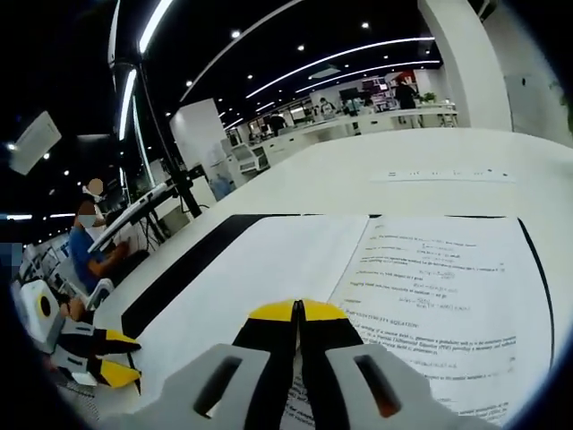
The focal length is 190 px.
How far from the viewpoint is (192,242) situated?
1.125ft

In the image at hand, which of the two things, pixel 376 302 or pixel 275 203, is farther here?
pixel 275 203

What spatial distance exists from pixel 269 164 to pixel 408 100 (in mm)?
3257

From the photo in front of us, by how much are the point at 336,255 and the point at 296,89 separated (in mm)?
6318

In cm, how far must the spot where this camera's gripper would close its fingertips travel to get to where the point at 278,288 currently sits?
3.6

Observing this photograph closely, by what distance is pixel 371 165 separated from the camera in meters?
0.378

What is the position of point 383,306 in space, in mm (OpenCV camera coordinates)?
(58, 56, 104)

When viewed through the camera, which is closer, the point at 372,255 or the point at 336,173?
the point at 372,255

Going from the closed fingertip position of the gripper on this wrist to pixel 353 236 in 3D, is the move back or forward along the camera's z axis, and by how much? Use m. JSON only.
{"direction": "forward", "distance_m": 0.055}

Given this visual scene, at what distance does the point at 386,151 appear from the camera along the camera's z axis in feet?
1.438

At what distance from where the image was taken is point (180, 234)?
427mm

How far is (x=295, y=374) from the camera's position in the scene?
87mm

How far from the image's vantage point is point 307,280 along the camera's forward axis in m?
0.153

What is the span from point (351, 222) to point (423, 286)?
0.113 m

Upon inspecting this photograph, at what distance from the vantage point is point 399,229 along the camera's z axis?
0.525ft

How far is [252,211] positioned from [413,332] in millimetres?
333

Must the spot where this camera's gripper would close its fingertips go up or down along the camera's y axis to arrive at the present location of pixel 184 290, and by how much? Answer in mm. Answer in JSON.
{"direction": "down", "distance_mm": 30}

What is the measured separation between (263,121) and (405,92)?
3.946 meters

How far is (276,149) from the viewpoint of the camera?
2.592 metres

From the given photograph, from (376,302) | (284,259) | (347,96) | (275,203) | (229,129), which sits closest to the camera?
(376,302)

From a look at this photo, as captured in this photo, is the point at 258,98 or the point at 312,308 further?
the point at 258,98

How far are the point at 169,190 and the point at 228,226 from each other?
20.7cm

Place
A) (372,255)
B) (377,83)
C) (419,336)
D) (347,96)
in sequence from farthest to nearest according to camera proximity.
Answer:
(347,96)
(377,83)
(372,255)
(419,336)

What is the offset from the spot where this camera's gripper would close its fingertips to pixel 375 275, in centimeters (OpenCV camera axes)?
(5.7, -2.0, 0.3)

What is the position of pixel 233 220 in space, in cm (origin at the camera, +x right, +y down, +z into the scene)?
(-12.1, 0.2, 36.1)

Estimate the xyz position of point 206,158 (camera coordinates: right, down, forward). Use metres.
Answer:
(-2.093, -1.463, 3.990)

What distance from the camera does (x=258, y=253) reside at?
0.729 feet
